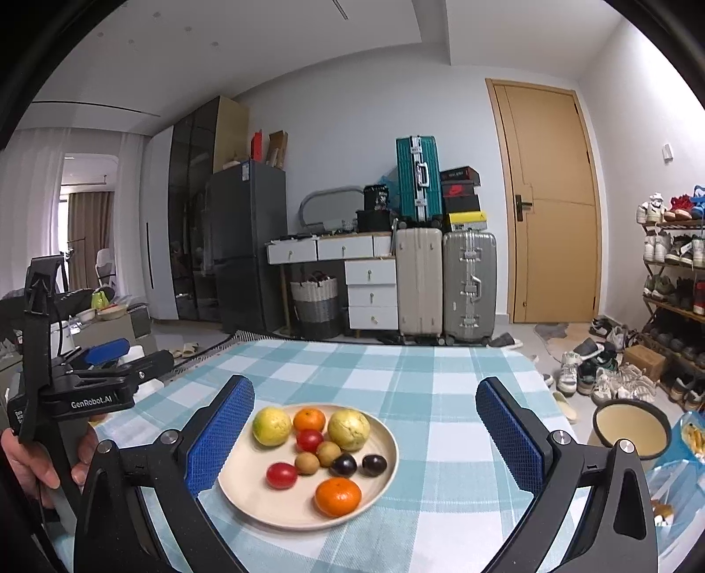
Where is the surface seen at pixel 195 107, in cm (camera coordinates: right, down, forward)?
(-190.8, -222.1, 196.7)

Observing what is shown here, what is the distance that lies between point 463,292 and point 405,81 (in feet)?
6.411

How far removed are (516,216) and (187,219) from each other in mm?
3033

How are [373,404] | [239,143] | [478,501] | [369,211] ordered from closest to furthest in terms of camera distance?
[478,501] < [373,404] < [369,211] < [239,143]

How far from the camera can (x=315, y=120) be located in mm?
2089

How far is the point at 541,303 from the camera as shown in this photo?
194.3 cm

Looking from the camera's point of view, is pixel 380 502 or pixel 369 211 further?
pixel 369 211

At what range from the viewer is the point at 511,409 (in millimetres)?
81

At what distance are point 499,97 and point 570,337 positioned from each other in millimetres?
2075

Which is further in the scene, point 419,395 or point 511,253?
point 511,253

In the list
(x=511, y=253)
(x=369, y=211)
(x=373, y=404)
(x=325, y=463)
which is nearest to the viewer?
(x=325, y=463)

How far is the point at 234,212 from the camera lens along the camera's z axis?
6.322 ft

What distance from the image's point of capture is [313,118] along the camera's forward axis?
2.091 m

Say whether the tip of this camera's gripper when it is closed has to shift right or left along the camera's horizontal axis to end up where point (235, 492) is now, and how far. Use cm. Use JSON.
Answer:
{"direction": "left", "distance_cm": 12.9}

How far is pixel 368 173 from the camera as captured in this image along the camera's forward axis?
208.4 cm

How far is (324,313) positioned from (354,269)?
0.392 m

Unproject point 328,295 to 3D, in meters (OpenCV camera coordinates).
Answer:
(-0.264, -0.072, 1.940)

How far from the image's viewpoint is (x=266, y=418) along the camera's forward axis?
280 millimetres

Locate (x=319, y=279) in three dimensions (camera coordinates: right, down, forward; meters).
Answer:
(-0.344, -0.194, 2.008)

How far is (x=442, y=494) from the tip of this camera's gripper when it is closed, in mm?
184

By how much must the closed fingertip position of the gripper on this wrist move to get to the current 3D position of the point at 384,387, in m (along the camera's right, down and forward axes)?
(0.031, 0.098, 0.305)

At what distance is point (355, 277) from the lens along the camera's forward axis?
1.822 m

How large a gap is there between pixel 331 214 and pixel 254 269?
30.66 inches

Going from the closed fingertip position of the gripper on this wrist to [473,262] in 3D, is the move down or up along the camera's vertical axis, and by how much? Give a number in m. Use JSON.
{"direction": "up", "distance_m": 0.303}

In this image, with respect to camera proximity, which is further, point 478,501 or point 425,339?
point 425,339

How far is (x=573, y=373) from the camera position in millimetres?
969

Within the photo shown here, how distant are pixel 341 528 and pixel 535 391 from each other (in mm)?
351
